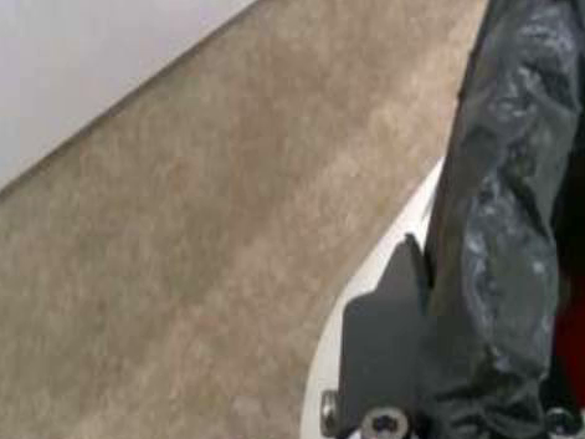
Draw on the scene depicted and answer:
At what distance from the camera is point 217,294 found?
487mm

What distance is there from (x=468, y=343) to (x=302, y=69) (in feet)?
1.74

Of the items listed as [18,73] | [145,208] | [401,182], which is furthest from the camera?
[401,182]

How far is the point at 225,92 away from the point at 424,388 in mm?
496

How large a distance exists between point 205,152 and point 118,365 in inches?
6.26

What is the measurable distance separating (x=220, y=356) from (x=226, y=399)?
0.03 m

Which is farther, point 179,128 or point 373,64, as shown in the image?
point 373,64

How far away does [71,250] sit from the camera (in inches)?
18.81

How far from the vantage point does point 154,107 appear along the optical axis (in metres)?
0.55

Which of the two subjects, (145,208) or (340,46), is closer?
(145,208)

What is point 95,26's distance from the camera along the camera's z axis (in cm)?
46.9

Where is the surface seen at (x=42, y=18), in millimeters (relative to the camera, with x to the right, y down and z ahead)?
(-160, -97, 430)

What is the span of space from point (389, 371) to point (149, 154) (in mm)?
447

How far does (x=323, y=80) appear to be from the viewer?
604 mm

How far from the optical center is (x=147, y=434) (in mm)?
432

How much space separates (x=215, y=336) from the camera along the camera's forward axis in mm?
472

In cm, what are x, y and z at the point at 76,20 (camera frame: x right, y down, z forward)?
(-14.6, -10.2, 45.3)

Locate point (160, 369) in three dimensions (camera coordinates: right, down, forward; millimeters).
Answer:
(-94, 82, 453)

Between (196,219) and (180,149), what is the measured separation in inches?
2.08

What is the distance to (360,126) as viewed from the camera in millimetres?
590

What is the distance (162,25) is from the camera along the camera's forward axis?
0.52 m

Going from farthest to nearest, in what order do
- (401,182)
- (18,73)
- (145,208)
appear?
(401,182) > (145,208) > (18,73)
